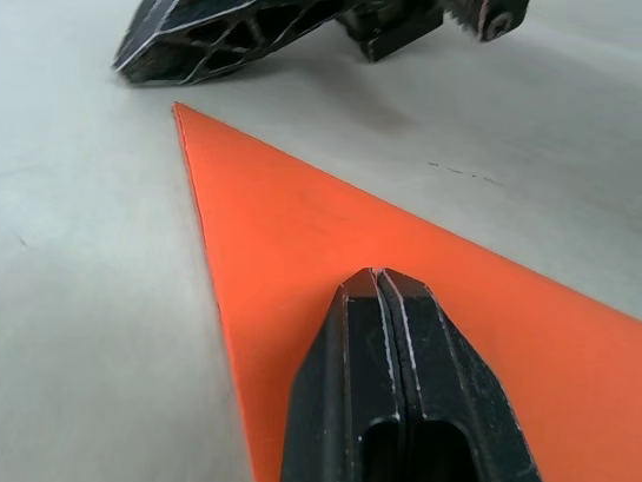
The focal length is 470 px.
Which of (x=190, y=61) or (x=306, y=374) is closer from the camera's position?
(x=306, y=374)

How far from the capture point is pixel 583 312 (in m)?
0.103

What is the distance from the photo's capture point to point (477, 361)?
67mm

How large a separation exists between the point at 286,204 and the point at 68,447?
2.59 inches

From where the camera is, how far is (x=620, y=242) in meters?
0.115

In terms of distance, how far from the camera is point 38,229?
10.5 centimetres

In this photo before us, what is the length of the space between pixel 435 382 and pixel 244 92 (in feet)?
0.351

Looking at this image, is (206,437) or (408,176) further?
(408,176)

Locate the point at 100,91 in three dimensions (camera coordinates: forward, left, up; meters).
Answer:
(0.136, 0.063, 0.043)

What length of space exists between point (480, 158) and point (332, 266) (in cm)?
5.9

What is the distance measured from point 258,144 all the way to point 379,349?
0.077 metres

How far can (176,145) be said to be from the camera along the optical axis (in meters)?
0.122

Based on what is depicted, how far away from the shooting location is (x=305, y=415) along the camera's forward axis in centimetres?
6.2

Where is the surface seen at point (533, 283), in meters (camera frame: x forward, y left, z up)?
(0.107, -0.050, -0.010)

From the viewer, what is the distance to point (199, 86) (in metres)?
0.139

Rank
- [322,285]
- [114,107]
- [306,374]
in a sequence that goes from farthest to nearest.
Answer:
[114,107]
[322,285]
[306,374]

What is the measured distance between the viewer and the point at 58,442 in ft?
0.263
